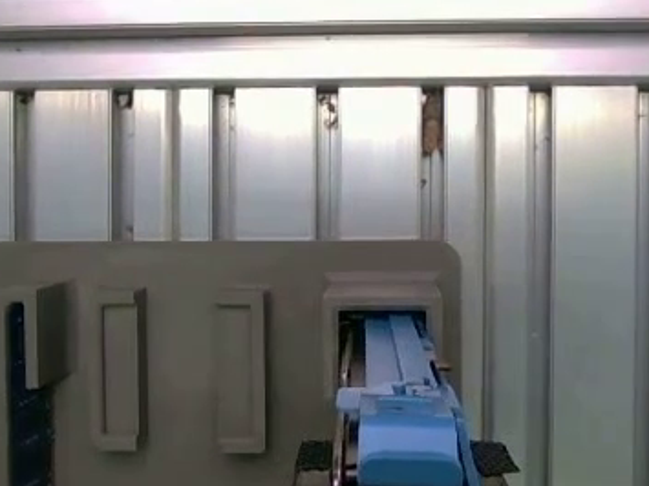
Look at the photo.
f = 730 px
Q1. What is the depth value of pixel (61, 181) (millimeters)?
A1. Approx. 285 mm

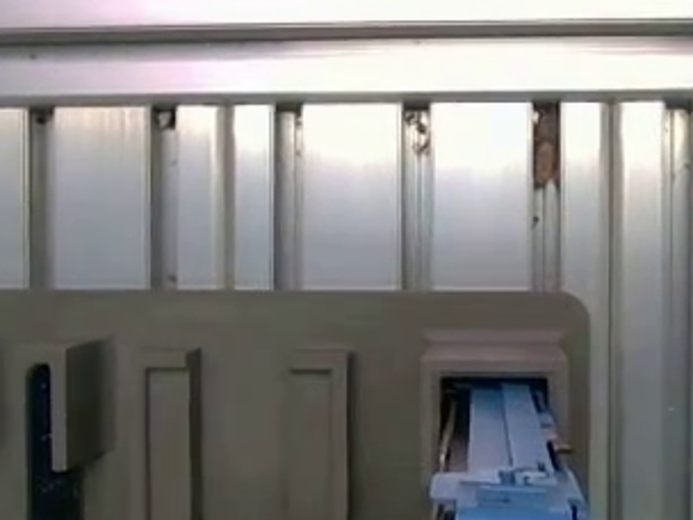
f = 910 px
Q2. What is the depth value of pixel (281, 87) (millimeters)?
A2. Approx. 282 mm

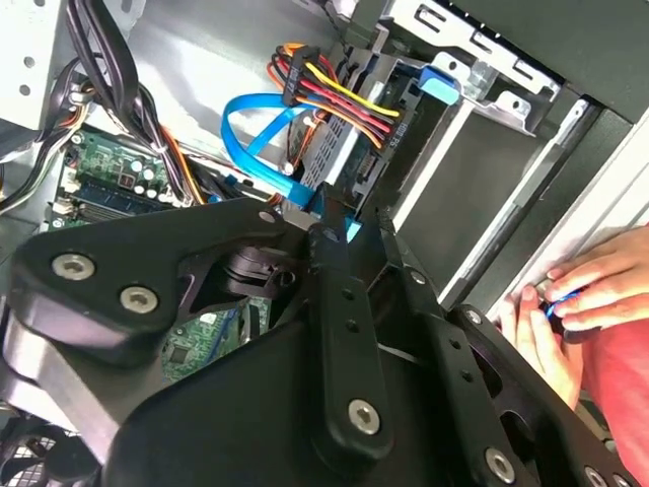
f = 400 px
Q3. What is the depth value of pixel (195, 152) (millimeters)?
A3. Approx. 319 mm

